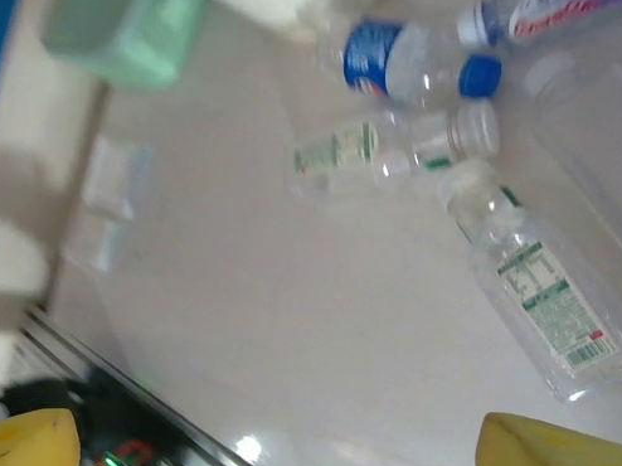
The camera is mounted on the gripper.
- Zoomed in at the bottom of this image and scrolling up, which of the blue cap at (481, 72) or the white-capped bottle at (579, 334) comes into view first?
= the white-capped bottle
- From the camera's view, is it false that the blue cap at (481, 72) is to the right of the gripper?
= no
